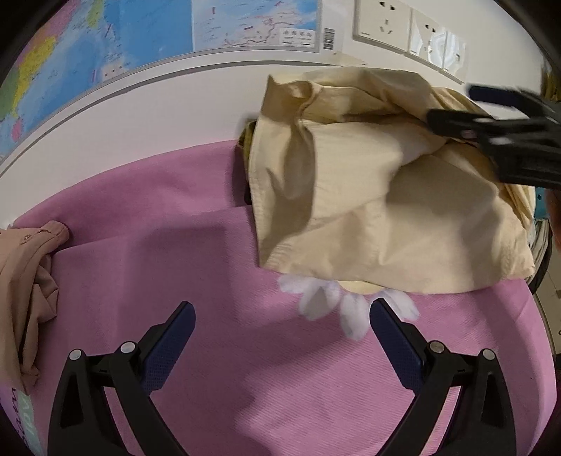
Operator: how far apart point (448, 210) and the crumpled cream garment seen at (379, 196)
Robot: Approx. 7.2 centimeters.
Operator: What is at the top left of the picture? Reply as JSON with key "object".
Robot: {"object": "map"}
Operator: So how far away from us is the crumpled cream garment seen at (379, 196) in this picture?
Robot: Approx. 12.9 centimeters.
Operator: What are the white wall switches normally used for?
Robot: They are normally used to turn lights or other electrical devices on and off.
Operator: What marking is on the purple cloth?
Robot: The purple cloth has a white flower with a yellowish centre on it.
